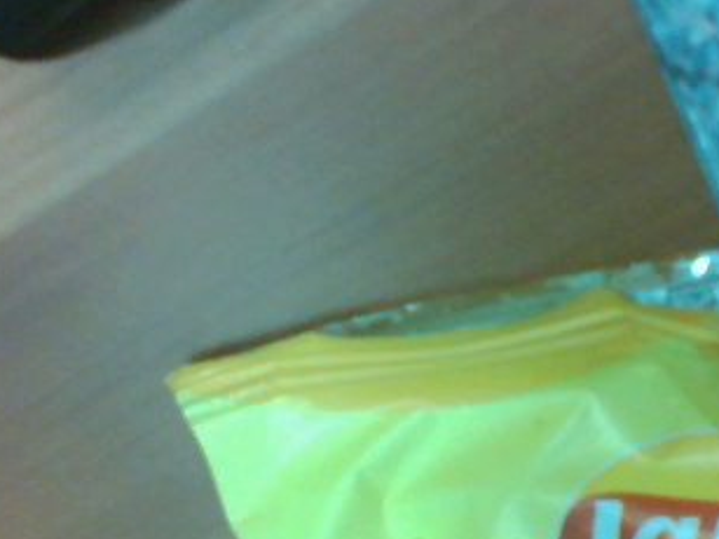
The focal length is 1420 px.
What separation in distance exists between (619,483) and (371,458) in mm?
26

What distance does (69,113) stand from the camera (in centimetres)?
16.0

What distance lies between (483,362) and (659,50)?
0.119 feet

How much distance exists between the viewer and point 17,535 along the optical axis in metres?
0.17

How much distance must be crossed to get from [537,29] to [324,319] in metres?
0.04

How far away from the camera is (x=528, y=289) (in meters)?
0.15

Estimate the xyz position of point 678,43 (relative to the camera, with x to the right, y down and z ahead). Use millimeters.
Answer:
(32, -23, 142)

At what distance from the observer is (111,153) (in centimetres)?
16.0

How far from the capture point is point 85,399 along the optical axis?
6.55 inches

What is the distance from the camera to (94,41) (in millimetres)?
151

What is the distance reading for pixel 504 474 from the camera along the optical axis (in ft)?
0.43

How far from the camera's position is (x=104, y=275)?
0.534 ft

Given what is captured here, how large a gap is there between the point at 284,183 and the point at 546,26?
33 millimetres

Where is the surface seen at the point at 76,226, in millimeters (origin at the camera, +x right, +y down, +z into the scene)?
(-32, -5, 162)

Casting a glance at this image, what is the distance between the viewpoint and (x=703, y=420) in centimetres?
12.6

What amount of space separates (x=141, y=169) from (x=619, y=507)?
0.219 feet

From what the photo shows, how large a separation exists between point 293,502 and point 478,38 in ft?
0.17

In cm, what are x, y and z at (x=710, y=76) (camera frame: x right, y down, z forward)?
(3.5, -1.9, 14.1)
